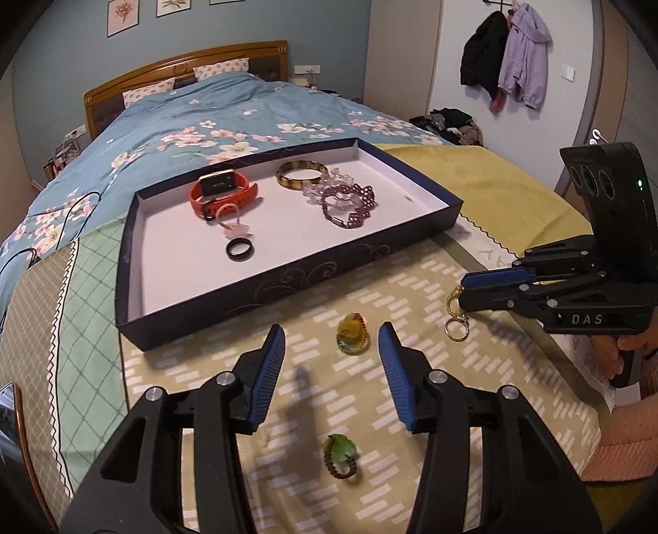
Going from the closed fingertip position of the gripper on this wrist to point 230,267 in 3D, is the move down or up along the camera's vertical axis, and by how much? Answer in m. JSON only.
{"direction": "up", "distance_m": 0.033}

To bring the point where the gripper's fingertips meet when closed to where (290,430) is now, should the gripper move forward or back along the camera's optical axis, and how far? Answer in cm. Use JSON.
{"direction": "back", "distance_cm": 2.1}

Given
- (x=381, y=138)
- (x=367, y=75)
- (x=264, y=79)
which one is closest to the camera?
(x=381, y=138)

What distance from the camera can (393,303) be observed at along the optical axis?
0.563ft

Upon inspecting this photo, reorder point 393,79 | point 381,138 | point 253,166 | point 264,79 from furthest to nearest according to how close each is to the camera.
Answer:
point 393,79, point 264,79, point 381,138, point 253,166

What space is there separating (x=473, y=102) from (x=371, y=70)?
1221mm

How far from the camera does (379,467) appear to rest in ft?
0.32

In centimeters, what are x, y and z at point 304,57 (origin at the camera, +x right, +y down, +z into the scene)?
(-24.8, -190.3, 173.3)

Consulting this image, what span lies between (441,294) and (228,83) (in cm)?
189.3

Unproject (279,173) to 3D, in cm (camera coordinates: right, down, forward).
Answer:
(-5.9, -10.6, 27.5)

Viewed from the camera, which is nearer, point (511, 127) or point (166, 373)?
point (166, 373)

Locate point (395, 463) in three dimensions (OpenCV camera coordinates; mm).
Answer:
(33, 102, 98)

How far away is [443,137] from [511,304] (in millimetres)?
1625

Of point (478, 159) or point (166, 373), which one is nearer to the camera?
point (166, 373)

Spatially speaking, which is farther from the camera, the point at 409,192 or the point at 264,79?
the point at 264,79

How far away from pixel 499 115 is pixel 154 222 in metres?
1.85

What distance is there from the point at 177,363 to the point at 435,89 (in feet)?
7.22

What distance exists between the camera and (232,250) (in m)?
0.20

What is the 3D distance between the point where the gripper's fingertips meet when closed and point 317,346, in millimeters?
23

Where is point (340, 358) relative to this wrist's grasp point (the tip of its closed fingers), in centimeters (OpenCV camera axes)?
(0.6, 2.0, 1.2)

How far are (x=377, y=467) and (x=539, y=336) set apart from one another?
162mm

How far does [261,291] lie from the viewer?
15.2 centimetres

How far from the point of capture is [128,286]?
0.454ft

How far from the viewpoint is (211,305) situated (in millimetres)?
136

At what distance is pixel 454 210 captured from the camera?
217 millimetres

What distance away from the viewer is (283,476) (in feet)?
0.30

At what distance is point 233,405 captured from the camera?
2.65 inches
